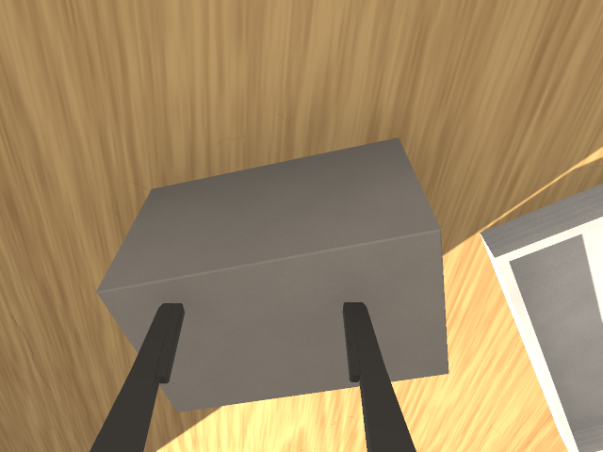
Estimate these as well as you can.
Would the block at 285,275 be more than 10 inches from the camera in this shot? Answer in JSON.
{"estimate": false}

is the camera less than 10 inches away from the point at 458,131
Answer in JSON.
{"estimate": true}

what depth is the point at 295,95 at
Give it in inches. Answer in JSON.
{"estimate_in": 5.5}

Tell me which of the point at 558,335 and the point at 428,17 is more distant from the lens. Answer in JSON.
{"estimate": "point at 558,335"}

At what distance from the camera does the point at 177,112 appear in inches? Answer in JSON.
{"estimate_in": 5.6}

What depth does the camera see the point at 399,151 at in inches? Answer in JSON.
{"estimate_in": 5.5}

